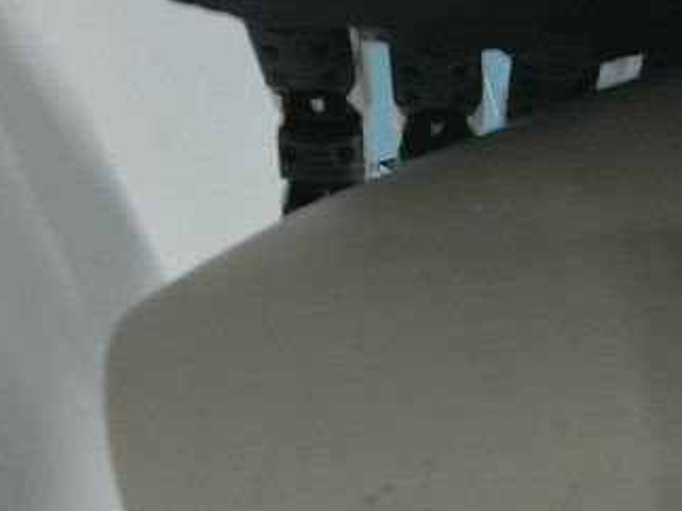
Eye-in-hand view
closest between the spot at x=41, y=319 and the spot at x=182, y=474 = spot at x=182, y=474
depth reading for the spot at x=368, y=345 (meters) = 0.11
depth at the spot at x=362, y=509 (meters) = 0.11
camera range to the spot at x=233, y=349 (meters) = 0.11
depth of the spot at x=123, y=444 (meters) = 0.12
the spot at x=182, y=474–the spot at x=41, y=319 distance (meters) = 0.10
